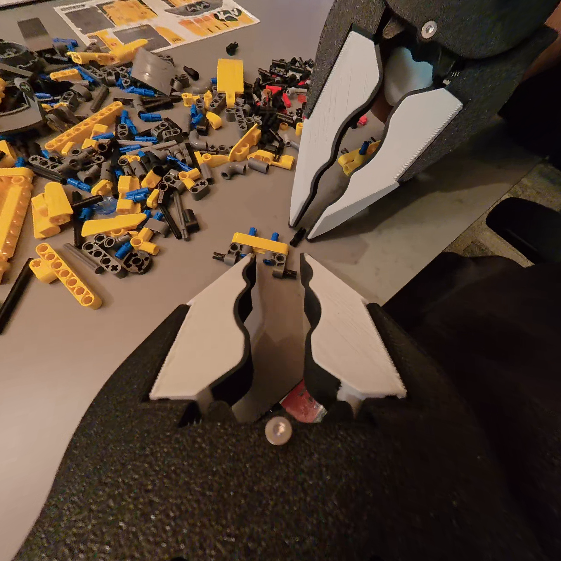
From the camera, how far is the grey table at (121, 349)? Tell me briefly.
Looks like 0.134 m.
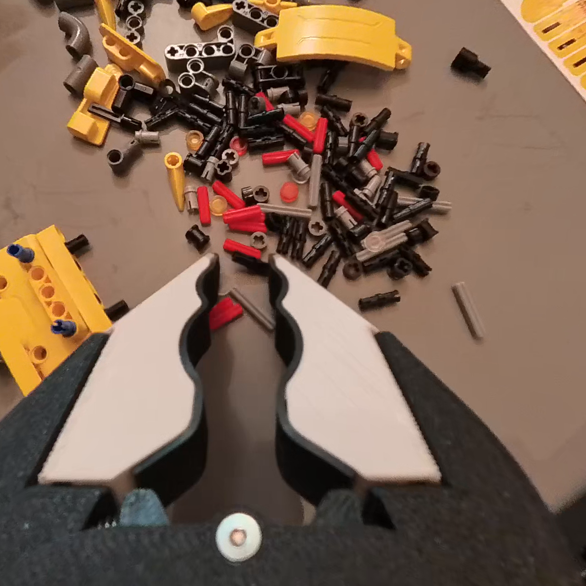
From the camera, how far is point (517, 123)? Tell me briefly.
Looks like 0.190 m.
